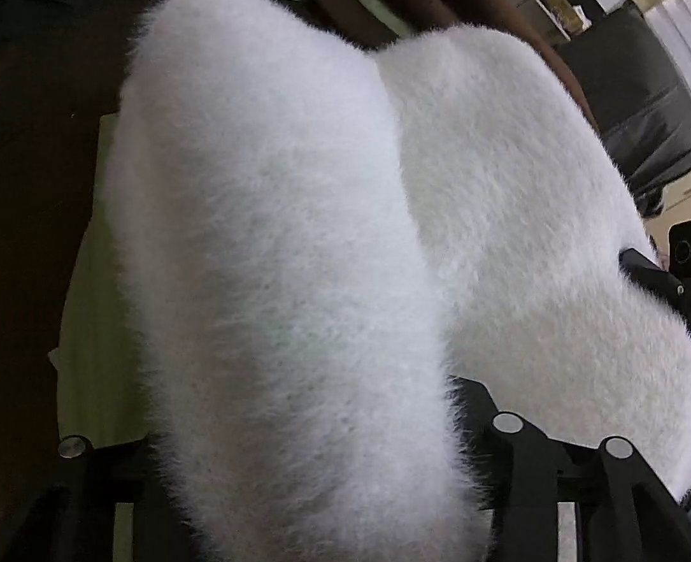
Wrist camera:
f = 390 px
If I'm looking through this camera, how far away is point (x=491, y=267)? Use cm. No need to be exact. ~14 centimetres.
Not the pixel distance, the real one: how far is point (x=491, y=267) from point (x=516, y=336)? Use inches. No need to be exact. ~1 inch.
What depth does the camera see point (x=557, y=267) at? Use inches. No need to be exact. ~5 inches.
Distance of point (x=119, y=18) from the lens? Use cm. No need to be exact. ~28 centimetres.
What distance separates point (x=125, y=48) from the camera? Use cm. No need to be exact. ~28 centimetres.
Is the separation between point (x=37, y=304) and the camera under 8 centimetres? No.
